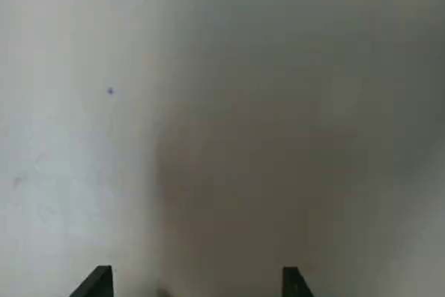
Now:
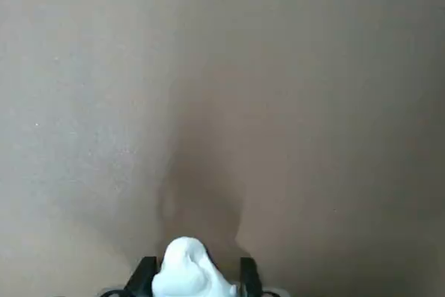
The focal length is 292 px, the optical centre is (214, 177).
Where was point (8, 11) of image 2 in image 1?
[41, 151]
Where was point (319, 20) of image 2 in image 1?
[252, 152]
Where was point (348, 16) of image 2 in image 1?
[269, 149]
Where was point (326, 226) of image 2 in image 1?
[274, 283]
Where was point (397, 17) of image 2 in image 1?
[298, 149]
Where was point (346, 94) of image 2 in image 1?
[275, 195]
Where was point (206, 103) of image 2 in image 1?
[182, 205]
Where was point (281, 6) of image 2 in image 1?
[227, 144]
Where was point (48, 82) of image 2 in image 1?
[67, 196]
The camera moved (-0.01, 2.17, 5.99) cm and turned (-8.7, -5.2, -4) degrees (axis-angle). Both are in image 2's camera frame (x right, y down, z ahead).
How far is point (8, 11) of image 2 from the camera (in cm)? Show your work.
In image 1: (41, 151)
Lens distortion: small
Without the rotation = (41, 151) rotated by (8.7, 5.2, 4) degrees = (75, 97)
Shift in y = 97 − 11 = 86 px
Pixels from centre = 97 − 177 = -80 px
Depth = (focal length × move down − pixels from centre × move ahead) ÷ shift = (292 × 2.17 − (-80) × 5.99) ÷ 86 = (633.64 − (-479.2)) ÷ 86 = 1112.84 ÷ 86 = 12.9 cm
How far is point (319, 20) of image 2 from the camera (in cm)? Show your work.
In image 1: (252, 152)
Lens distortion: small
Without the rotation = (252, 152) rotated by (8.7, 5.2, 4) degrees = (284, 109)
Shift in y = 109 − 20 = 89 px
Pixels from centre = 109 − 177 = -68 px
Depth = (focal length × move down − pixels from centre × move ahead) ÷ shift = (292 × 2.17 − (-68) × 5.99) ÷ 89 = (633.64 − (-407.32)) ÷ 89 = 1040.96 ÷ 89 = 11.7 cm
